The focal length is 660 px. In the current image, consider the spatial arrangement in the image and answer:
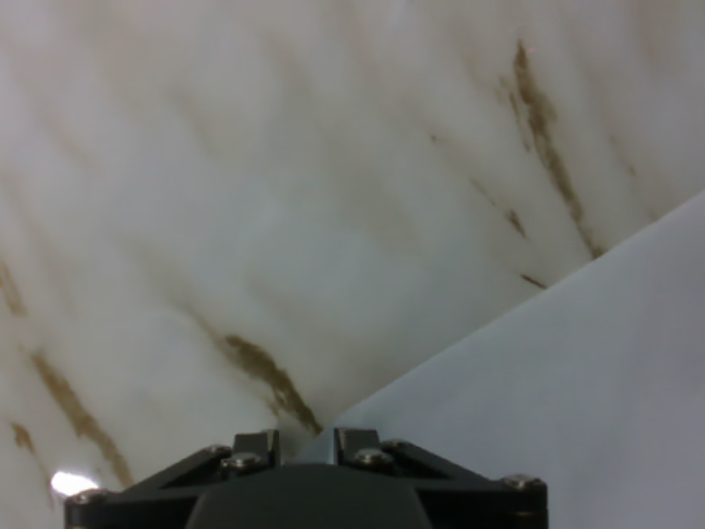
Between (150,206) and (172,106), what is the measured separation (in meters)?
0.04

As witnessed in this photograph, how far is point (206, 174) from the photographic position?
250 mm

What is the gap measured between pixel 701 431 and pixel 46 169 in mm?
277

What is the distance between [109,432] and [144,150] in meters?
0.11

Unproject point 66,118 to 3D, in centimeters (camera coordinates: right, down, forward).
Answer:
(-10.7, -5.5, 24.3)

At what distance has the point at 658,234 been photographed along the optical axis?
267mm

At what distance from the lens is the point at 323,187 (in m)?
0.25

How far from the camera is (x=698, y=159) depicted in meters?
0.27

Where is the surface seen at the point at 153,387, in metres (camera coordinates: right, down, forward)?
(-0.078, 0.048, 0.257)

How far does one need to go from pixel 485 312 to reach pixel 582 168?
0.07 m

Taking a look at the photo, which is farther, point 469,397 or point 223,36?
point 469,397

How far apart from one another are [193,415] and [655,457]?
7.36 inches

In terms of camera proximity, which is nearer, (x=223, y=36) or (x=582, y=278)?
(x=223, y=36)

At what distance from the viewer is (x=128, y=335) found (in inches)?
10.01

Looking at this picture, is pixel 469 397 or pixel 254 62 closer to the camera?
pixel 254 62

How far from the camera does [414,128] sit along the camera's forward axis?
0.834 ft

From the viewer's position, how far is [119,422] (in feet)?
0.85

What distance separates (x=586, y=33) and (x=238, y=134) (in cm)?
13.7

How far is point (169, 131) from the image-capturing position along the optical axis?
0.809 feet

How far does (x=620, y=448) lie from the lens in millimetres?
275

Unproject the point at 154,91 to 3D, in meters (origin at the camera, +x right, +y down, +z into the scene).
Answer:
(-0.074, -0.065, 0.245)
